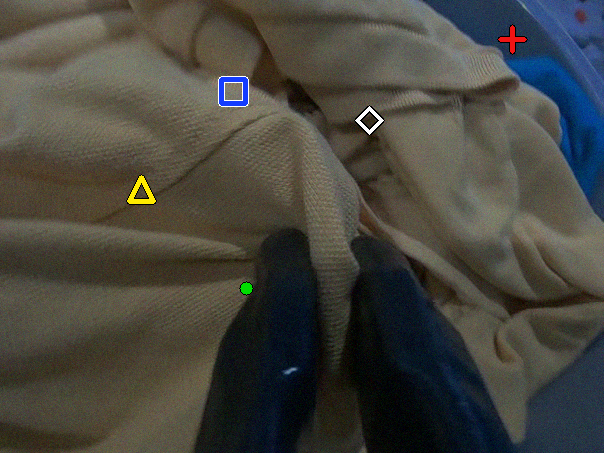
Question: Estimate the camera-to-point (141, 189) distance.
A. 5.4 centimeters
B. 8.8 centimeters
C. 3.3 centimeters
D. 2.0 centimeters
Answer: B

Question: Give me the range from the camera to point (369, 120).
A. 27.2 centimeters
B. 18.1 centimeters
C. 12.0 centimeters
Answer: C

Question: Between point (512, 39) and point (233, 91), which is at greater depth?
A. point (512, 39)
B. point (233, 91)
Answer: A

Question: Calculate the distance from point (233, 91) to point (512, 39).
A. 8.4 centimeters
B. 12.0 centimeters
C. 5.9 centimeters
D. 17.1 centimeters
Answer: D

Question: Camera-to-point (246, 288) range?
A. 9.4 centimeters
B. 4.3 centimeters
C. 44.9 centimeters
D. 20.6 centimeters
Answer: A

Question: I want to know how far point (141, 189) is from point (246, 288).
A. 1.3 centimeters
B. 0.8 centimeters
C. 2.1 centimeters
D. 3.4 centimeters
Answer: D

